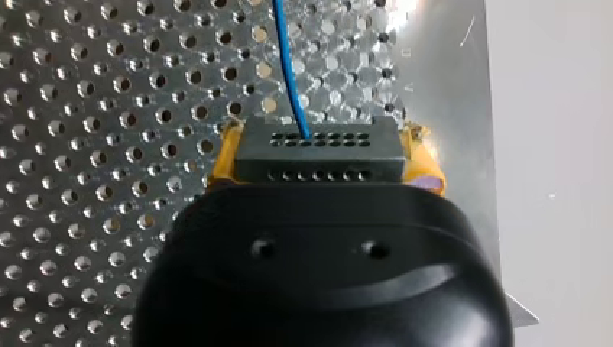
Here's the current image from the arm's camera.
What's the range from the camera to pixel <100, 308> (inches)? 10.2 inches, roughly.
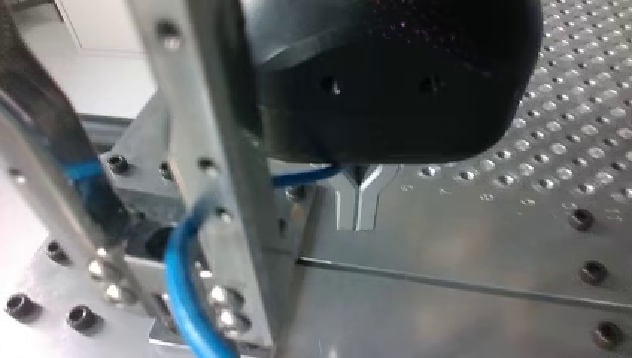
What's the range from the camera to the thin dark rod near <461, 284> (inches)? 7.8 inches, roughly.
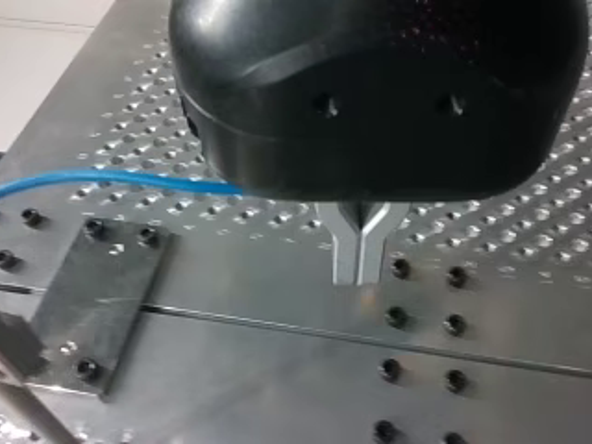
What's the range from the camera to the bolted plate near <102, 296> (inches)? 11.5 inches, roughly.
